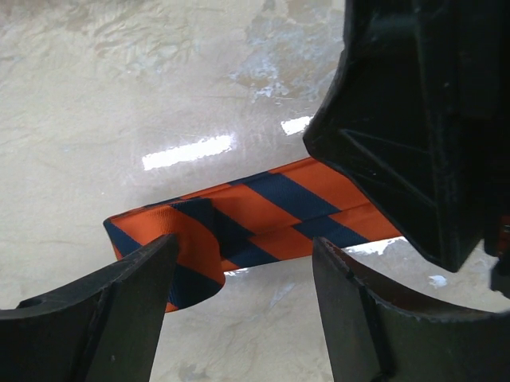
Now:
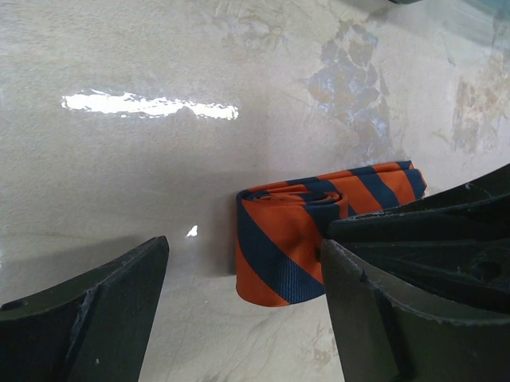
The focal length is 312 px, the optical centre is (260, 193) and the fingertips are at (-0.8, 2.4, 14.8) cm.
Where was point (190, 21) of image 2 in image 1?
[109, 77]
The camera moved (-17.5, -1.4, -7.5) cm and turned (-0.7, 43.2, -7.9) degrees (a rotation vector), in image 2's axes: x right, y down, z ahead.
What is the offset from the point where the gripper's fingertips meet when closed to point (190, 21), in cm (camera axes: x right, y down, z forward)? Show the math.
Same point in image 1: (109, 77)
Lens distortion: small
Corrected for the turn = (109, 77) rotated by (0.7, -43.2, 7.9) degrees = (-482, -175)
Disparity in x = -482 − 190 = -672 px
Pixels from centre = -482 − 260 = -742 px
Depth = (focal length × move right − pixels from centre × move ahead) ÷ disparity = (312 × (-17.5) − (-742) × (-7.5)) ÷ (-672) = (-5460 − 5565) ÷ (-672) = -11025 ÷ (-672) = 16.4 cm
Right of the camera ≈ -3.7 cm
Down from the camera ≈ -9.2 cm
From the fingertips = (right, down, depth) − fingertips = (-3.7, -9.2, 16.4) − (-0.8, 2.4, 14.8) = (-2.9, -11.6, 1.6) cm
Is that point where the fingertips would close? no
